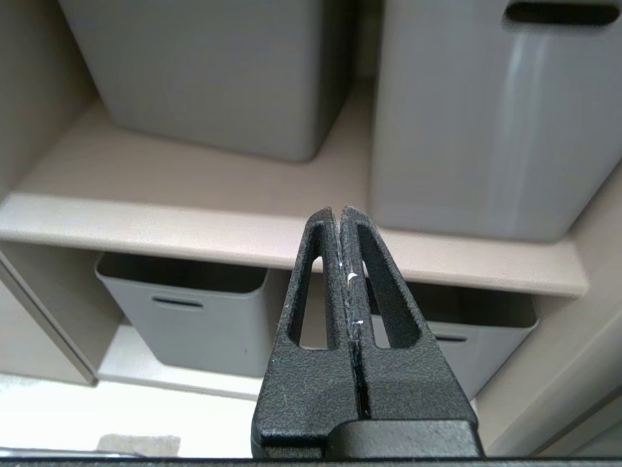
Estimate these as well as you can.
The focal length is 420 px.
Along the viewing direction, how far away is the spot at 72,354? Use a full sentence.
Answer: The photo places the spot at 72,354 at a depth of 27.5 in.
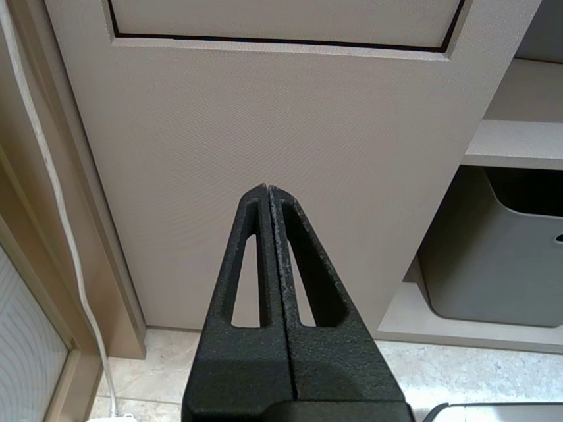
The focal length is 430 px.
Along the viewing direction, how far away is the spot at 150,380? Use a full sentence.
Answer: The photo places the spot at 150,380 at a depth of 30.8 in.
